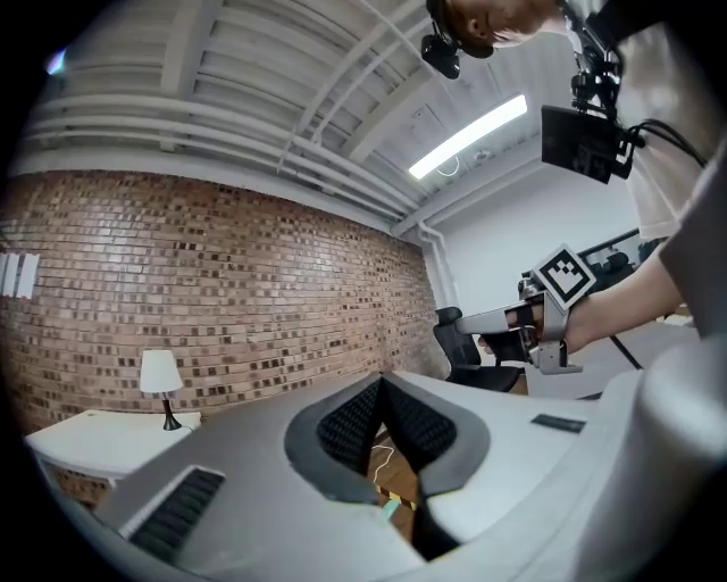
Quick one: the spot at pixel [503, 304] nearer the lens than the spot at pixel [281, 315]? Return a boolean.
False
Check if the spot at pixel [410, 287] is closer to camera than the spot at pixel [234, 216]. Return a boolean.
False
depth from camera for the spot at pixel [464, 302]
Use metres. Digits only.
2.28
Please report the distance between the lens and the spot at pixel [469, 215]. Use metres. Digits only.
2.25
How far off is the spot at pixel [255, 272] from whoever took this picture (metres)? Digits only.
1.05
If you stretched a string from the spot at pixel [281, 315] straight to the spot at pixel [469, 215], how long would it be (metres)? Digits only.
2.69
